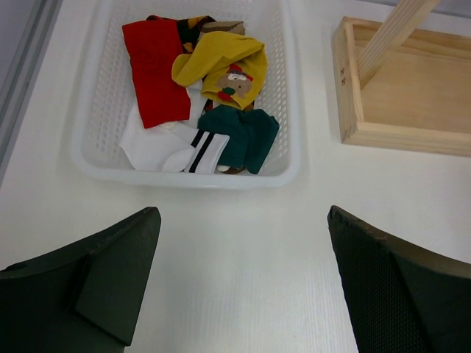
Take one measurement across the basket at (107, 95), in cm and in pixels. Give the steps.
Real size ≈ 27.0 cm
Opposite edges: (79, 94), (298, 94)
Apparent size = 298 - 79 = 219 px
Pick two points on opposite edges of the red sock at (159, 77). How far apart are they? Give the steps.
Real size ≈ 14.7 cm
Opposite edges: (148, 22), (169, 120)
Apparent size = √((169 - 148)² + (120 - 22)²) = 100 px
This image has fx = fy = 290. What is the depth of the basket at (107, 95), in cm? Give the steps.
Depth = focal length · real size / apparent size = 290 · 27.0 / 219 = 35.8 cm
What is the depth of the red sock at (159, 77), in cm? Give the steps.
Depth = focal length · real size / apparent size = 290 · 14.7 / 100 = 42.6 cm
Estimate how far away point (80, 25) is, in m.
0.496
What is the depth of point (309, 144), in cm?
47.6
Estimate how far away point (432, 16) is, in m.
0.639
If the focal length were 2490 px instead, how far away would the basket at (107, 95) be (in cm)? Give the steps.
Depth = focal length · real size / apparent size = 2490 · 27.0 / 219 = 307.0 cm
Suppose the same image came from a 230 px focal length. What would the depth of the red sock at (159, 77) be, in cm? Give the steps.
Depth = focal length · real size / apparent size = 230 · 14.7 / 100 = 33.8 cm
